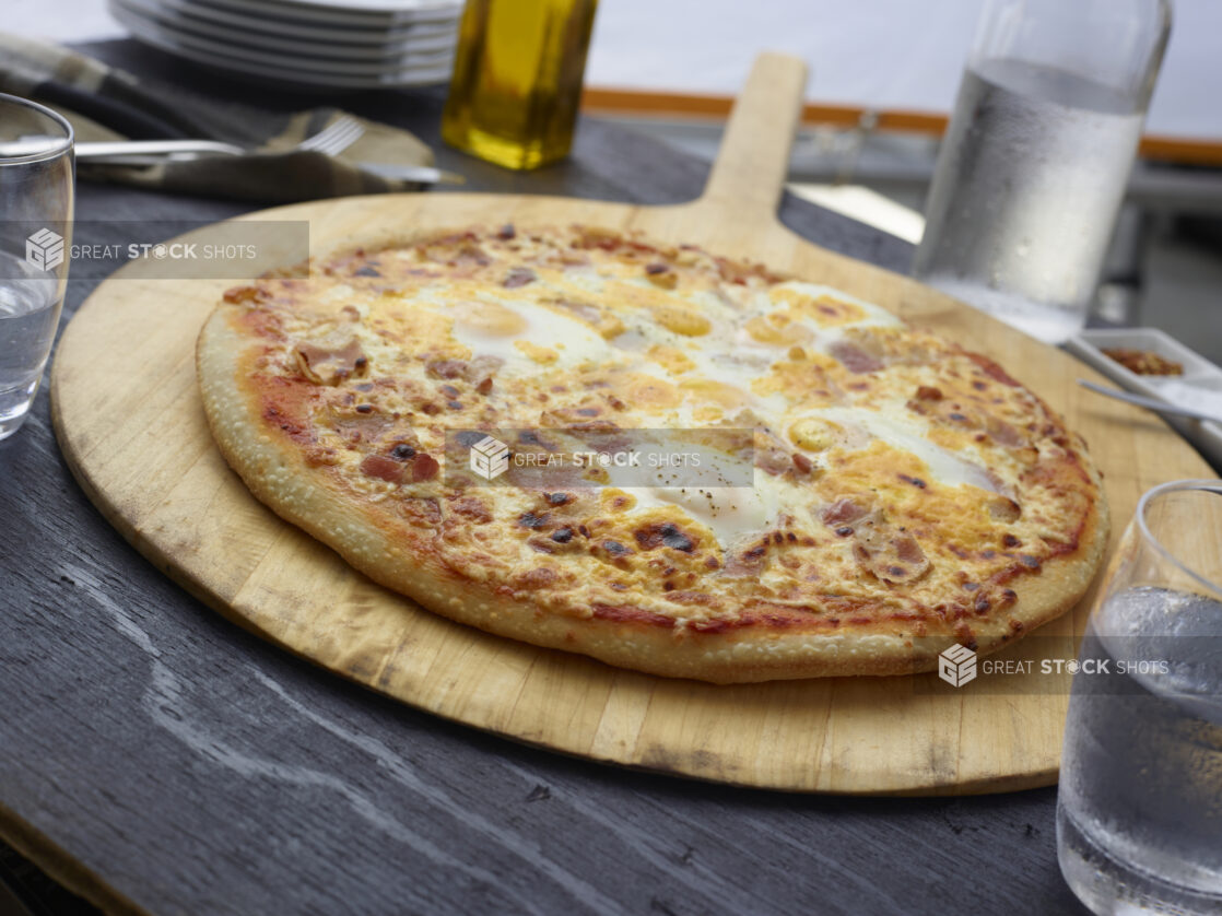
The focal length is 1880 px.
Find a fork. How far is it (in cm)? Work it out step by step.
Pixel: (196, 149)
Edge pixels: (6, 144), (362, 134)
Apparent span = √((362 − 6)² + (144 − 134)²) = 356 px
Real span ≈ 16.4 cm
Depth = focal length × real span ÷ apparent span = 1880 × 16.4 ÷ 356 = 86.6 cm
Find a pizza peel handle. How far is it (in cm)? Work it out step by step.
Pixel: (758, 142)
Edge pixels: (732, 220), (786, 54)
Apparent span = √((786 − 732)² + (220 − 54)²) = 175 px
Real span ≈ 9.2 cm
Depth = focal length × real span ÷ apparent span = 1880 × 9.2 ÷ 175 = 98.8 cm
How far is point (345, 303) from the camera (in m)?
0.725
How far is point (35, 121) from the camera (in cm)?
62.9
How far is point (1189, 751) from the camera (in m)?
0.500
